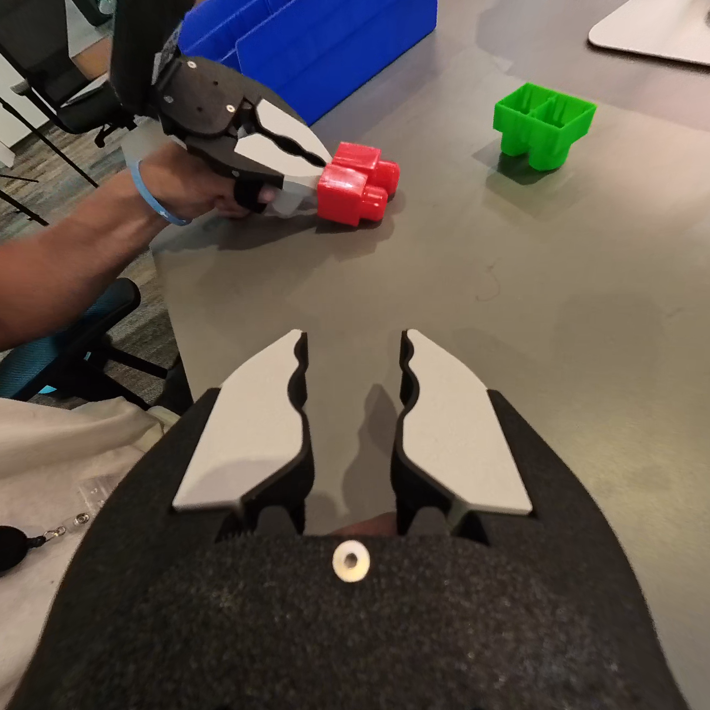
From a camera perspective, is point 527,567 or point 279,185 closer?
point 527,567

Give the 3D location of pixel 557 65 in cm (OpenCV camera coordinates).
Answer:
(20.2, -28.9, 29.7)

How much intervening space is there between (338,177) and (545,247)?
0.171 m

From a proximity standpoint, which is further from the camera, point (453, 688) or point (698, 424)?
point (698, 424)

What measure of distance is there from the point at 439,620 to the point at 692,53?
44.5 centimetres

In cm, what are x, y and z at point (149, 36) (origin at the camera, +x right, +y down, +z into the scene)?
(-12.6, -19.5, 18.3)

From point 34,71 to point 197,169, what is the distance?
237.1 cm

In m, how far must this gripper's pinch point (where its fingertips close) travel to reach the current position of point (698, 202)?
0.252

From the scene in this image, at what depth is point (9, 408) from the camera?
0.257m

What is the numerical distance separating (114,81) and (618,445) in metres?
0.398

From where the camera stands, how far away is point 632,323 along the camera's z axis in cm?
17.7

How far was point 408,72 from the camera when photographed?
1.217 feet

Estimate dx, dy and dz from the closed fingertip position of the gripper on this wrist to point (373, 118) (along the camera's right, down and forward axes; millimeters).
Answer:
(22, -267, 206)

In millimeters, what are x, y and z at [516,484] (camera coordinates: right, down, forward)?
(35, 28, 65)

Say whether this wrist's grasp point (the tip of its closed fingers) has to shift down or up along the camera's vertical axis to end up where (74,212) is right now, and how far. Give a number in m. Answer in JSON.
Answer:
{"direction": "up", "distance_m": 0.130}

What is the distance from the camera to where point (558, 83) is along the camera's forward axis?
28.5 centimetres

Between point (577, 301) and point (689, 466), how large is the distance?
10.2cm

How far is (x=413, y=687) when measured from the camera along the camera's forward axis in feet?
0.123

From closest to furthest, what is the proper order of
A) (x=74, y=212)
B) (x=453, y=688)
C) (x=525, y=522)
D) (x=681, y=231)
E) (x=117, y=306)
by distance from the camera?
(x=453, y=688), (x=525, y=522), (x=681, y=231), (x=74, y=212), (x=117, y=306)

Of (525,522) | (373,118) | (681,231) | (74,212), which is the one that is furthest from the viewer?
(373,118)

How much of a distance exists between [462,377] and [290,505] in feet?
0.210

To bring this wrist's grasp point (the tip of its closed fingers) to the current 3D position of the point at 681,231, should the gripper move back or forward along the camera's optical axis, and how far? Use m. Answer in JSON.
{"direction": "forward", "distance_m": 0.049}

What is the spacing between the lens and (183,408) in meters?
0.419

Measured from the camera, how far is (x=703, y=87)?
236 millimetres

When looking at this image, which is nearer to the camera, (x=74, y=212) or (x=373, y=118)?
(x=74, y=212)

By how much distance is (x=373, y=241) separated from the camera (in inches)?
10.44

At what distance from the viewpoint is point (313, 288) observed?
26.1 centimetres
